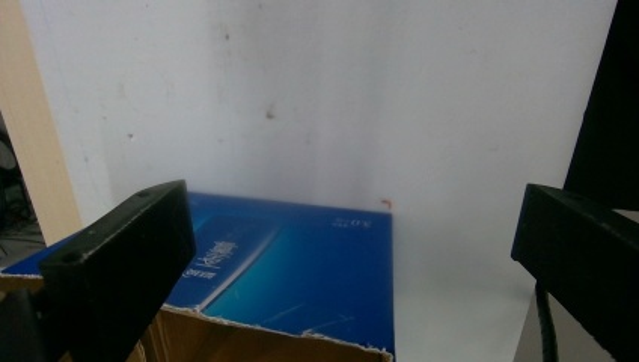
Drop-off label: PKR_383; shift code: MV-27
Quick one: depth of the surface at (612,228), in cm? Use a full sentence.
From the viewpoint of this photo, the surface at (612,228) is 6.3 centimetres away.
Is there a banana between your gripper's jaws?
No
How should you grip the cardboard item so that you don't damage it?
Gently, without crushing its sides
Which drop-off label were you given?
PKR_383
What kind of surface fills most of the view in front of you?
A plain whitish surface with some small marks
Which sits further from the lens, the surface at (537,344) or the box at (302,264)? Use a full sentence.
Comparing the surface at (537,344) and the box at (302,264), the more distant object is the surface at (537,344).
